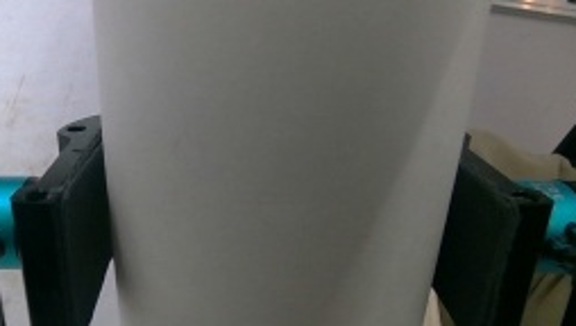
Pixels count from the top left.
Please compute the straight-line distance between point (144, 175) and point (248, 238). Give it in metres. 0.02 meters.
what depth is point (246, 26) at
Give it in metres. 0.06 meters.
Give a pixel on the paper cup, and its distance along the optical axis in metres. (289, 134), 0.06 meters
